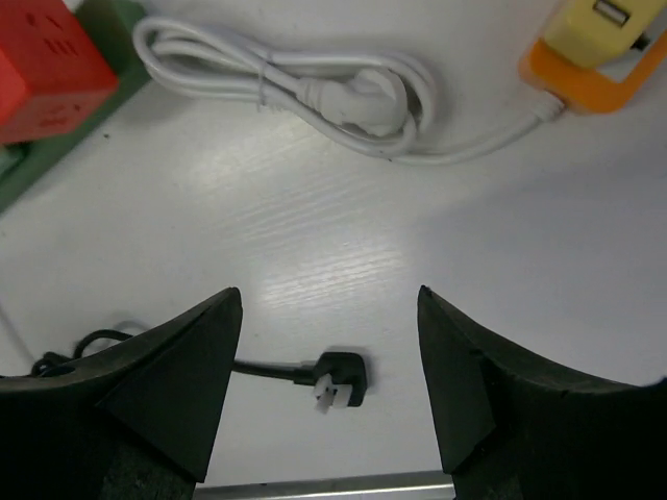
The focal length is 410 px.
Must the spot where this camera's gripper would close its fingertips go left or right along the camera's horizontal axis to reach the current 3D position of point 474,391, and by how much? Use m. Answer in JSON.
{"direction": "right", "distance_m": 0.032}

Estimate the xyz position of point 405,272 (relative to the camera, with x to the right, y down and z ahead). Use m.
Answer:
(0.041, 0.016, 0.264)

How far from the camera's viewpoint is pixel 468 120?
0.227 meters

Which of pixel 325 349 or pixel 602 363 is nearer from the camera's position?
pixel 602 363

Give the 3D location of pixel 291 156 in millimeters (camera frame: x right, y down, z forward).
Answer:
(-32, -58, 262)

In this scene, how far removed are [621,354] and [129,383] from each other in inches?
10.63

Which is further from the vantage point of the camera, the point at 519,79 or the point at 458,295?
the point at 458,295

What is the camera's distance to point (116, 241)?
321mm

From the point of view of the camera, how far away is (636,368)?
0.243m

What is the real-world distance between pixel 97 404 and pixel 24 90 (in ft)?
0.646

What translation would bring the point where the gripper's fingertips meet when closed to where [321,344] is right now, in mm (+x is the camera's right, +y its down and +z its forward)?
(-10, 52, 148)

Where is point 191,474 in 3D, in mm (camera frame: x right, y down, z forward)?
(-38, 57, 102)

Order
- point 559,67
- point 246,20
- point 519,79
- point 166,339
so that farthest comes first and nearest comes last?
point 246,20 → point 519,79 → point 559,67 → point 166,339

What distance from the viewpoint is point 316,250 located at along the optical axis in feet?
0.906

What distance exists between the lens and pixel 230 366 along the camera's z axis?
135 millimetres

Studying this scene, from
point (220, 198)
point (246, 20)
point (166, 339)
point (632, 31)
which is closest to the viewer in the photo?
point (166, 339)

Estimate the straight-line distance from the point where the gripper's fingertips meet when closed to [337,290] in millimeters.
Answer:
132

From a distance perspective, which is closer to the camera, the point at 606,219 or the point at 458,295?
the point at 606,219

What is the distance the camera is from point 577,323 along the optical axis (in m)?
0.244

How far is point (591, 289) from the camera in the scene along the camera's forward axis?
237 mm

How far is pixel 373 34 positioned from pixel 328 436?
0.936 feet

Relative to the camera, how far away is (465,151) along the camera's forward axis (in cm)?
23.1

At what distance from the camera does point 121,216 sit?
0.312 meters

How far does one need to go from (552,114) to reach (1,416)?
242 mm

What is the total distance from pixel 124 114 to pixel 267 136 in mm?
110

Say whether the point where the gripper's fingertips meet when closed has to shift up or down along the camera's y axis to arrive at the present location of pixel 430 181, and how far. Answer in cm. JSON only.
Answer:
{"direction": "up", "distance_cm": 5.8}

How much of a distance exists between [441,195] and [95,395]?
21.2 cm
